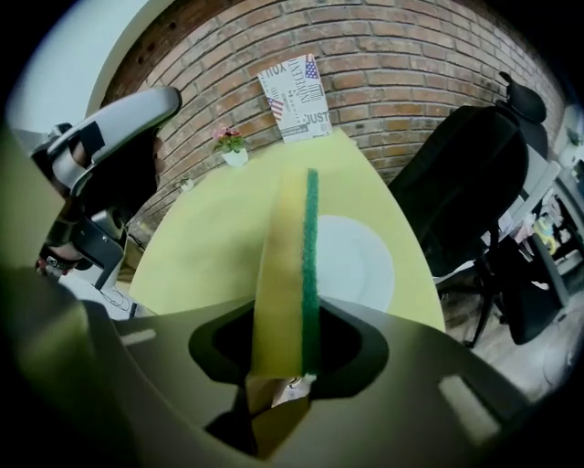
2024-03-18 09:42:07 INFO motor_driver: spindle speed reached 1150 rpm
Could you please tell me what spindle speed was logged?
The logged spindle speed was 1150 rpm.
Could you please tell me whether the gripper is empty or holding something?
The gripper is holding something between its fingers.
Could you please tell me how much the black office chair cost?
Sorry, I can't tell from a photo.
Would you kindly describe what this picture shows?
A gripper holds a yellow and green sponge over a pale yellow table with a white plate, with a small potted plant and a printed board near a brick wall and a black office chair to the right.
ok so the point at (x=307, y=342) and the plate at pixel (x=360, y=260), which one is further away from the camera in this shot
Farther: the plate at pixel (x=360, y=260)
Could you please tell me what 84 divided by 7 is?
It is 12.
